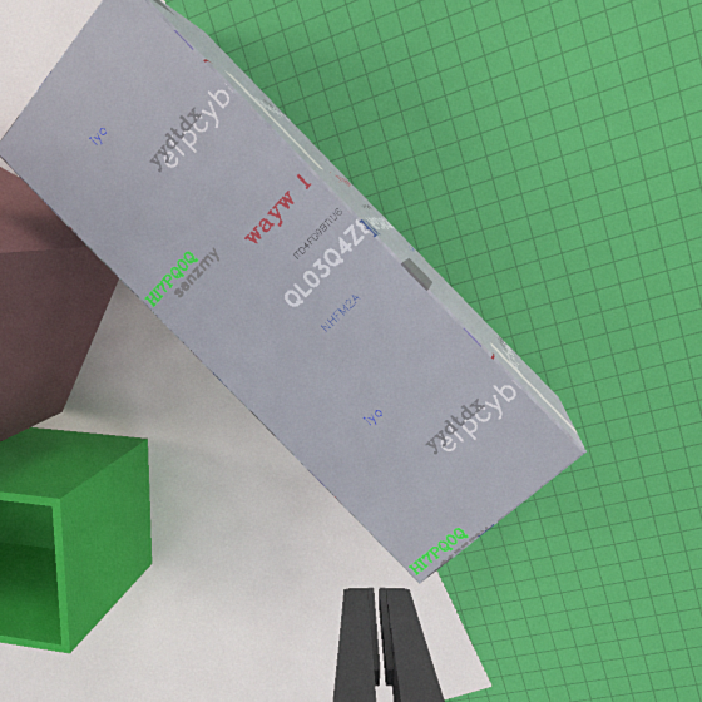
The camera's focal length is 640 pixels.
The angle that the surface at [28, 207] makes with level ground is 90 deg.
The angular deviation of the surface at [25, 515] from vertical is 90 deg.
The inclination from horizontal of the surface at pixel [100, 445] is 90 deg.
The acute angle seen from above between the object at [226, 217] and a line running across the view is 45 deg.
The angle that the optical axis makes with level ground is 75 deg.
